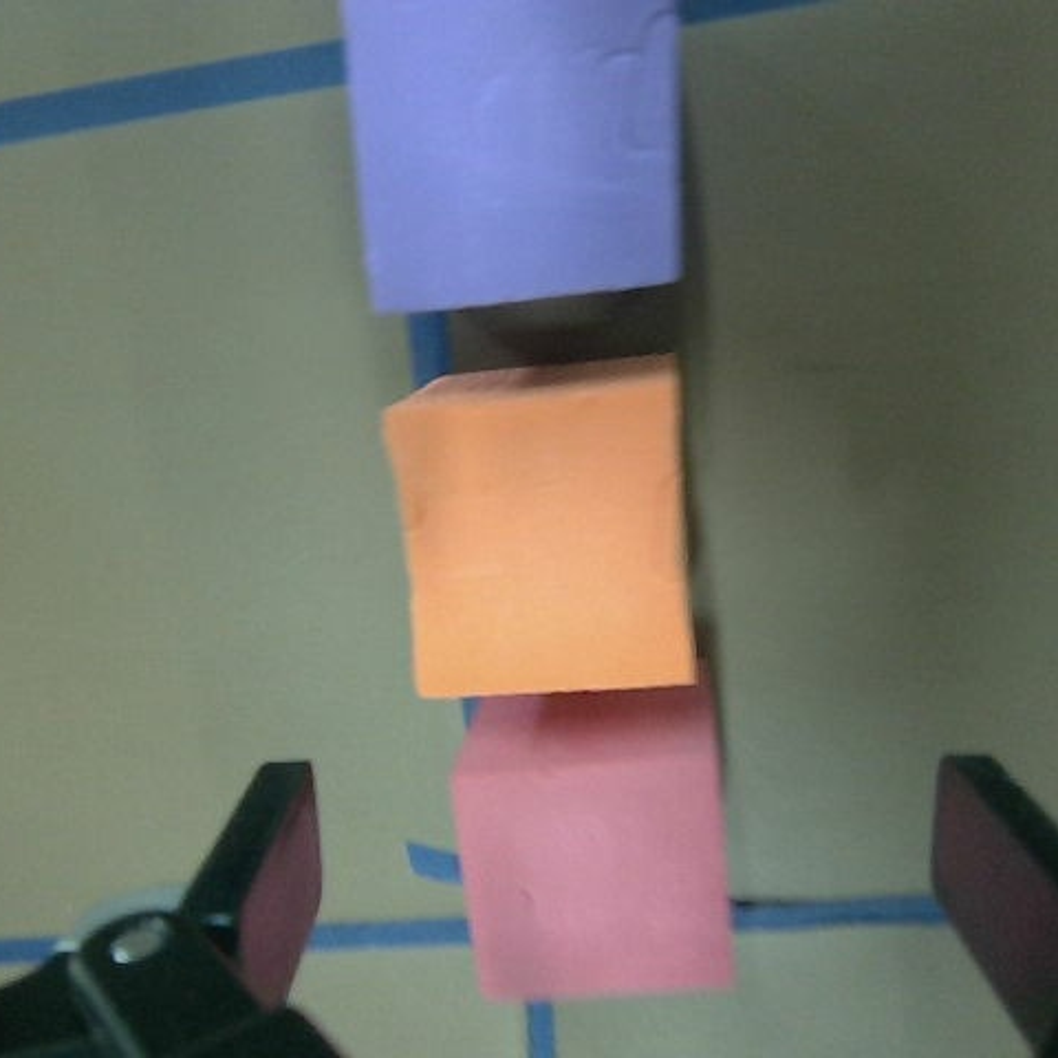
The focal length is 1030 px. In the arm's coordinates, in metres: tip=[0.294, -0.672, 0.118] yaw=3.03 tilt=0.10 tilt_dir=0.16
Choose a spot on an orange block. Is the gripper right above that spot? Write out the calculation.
Orange block: at (541, 474)
Going straight down, the gripper lands at: (635, 677)
Error right in the image ~ -0.018 m
Error up in the image ~ 0.039 m
Image right, in the arm's axes = (cos(yaw), sin(yaw)) = (cos(3.03), sin(3.03)) = (-0.994, 0.111)
Image up, in the arm's axes = (-sin(yaw), cos(yaw)) = (-0.111, -0.994)
Move = error right * image right + error up * image up = -0.018 * (-0.994, 0.111) + 0.039 * (-0.111, -0.994) = (0.014, -0.041) m
New position = tip + move = (0.294, -0.672) + (0.014, -0.041) = (0.308, -0.713) m
Length of the move = sqrt(0.014**2 + (-0.041)**2) = 0.043 m
Lined up (within 0.02 m)? 0.043 >= 0.02, so no
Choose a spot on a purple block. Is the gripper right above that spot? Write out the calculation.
Purple block: at (516, 122)
Going straight down, the gripper lands at: (635, 677)
Error right in the image ~ -0.023 m
Error up in the image ~ 0.103 m
Image right, in the arm's axes = (cos(yaw), sin(yaw)) = (cos(3.03), sin(3.03)) = (-0.994, 0.111)
Image up, in the arm's axes = (-sin(yaw), cos(yaw)) = (-0.111, -0.994)
Move = error right * image right + error up * image up = -0.023 * (-0.994, 0.111) + 0.103 * (-0.111, -0.994) = (0.011, -0.105) m
New position = tip + move = (0.294, -0.672) + (0.011, -0.105) = (0.305, -0.777) m
Length of the move = sqrt(0.011**2 + (-0.105)**2) = 0.106 m
Lined up (within 0.02 m)? 0.106 >= 0.02, so no
